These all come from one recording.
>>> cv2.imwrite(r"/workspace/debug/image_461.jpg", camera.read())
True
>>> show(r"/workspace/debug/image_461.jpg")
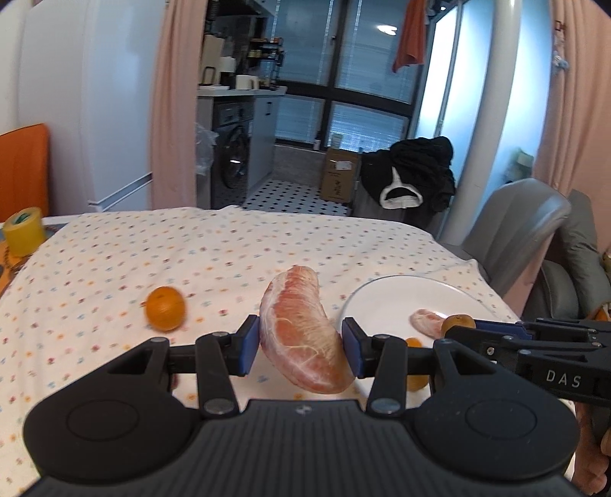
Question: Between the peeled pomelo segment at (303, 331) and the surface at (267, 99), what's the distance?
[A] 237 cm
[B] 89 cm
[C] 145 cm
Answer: A

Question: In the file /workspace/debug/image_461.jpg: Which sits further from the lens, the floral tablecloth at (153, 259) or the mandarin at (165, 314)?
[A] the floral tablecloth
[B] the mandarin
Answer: A

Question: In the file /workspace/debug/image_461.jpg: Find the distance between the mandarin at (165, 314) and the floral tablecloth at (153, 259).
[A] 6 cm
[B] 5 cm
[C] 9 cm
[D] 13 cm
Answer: D

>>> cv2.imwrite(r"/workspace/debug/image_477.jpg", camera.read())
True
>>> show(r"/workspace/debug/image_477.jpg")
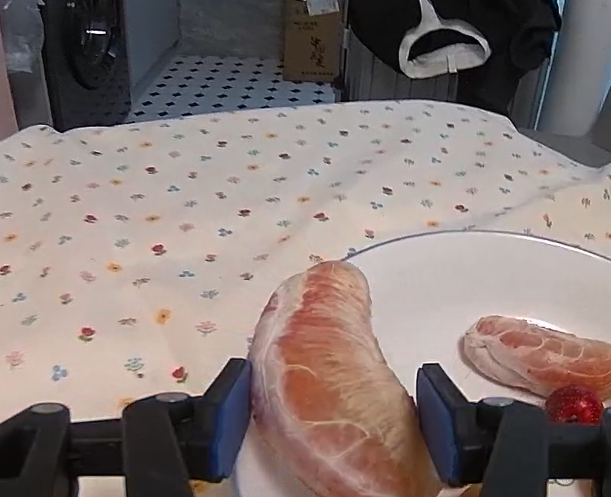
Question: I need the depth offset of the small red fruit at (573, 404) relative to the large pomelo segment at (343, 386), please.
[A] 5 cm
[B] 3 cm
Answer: A

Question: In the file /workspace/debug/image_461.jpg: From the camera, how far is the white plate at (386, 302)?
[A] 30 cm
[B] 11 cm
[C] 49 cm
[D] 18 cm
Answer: A

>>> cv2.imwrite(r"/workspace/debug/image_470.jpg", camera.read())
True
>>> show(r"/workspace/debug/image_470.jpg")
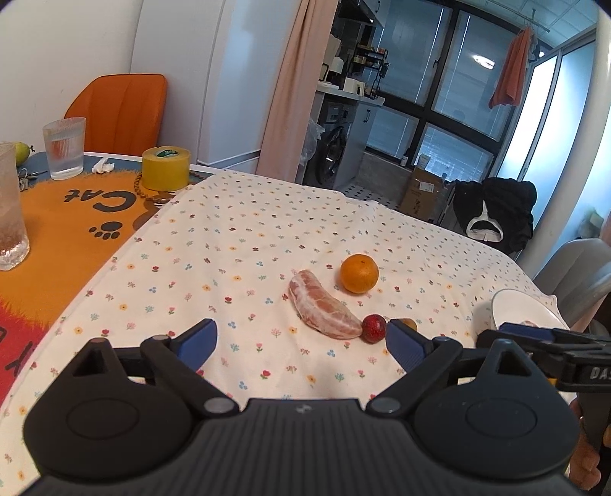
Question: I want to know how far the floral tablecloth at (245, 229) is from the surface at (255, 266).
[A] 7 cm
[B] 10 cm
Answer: A

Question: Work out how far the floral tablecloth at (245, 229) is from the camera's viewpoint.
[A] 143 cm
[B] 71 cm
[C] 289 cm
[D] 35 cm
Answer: D

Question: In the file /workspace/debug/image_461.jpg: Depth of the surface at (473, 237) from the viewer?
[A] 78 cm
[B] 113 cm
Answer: B

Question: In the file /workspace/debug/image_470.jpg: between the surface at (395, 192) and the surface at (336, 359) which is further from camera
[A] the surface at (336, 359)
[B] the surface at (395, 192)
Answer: B

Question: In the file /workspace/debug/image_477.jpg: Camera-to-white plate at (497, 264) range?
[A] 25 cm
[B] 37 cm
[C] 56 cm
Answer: A

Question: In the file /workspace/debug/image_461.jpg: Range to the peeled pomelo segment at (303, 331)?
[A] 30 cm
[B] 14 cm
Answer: B

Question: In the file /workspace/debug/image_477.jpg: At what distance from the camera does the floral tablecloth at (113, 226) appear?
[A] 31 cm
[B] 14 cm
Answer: A

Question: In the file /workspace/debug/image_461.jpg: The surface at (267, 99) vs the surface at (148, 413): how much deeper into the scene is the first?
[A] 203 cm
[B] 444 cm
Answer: A

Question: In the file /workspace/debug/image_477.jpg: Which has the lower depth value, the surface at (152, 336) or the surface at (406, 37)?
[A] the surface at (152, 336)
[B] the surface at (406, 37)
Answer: A

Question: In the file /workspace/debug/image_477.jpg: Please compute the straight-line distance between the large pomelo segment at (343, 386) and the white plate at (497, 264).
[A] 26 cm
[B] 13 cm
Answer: B

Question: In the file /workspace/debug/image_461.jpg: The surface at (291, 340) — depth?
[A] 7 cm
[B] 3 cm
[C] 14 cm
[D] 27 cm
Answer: C

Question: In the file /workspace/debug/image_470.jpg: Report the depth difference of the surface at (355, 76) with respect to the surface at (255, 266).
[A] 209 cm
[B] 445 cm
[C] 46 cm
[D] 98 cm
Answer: A

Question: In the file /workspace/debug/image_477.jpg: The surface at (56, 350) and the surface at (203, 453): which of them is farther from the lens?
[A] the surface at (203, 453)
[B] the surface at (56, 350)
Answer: B

